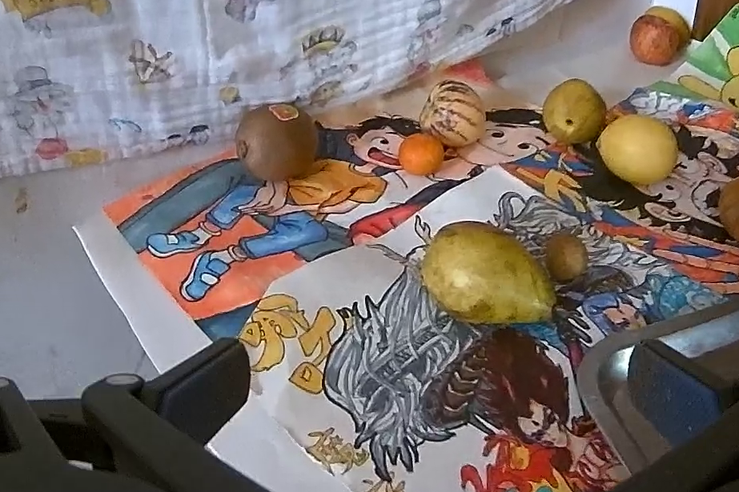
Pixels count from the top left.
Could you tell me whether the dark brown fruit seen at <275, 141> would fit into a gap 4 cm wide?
nope
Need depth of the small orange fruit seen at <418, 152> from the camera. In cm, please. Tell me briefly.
43.9 cm from the camera.
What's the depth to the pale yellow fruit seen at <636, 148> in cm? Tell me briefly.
Close to 43.6 cm.
